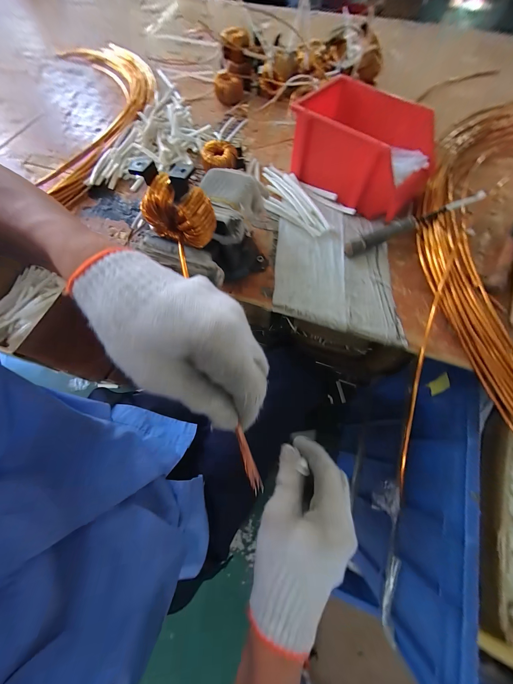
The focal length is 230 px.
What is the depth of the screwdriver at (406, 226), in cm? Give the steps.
Edge pixels: (344, 252), (481, 190)
Actual size across the view ≈ 27.3 cm
Size in the image = sqrt((481 - 344)^2 + (252 - 190)^2) = 150 px
Depth = focal length * actual size / size in the image = 230 * 27.3 / 150 = 41.9 cm
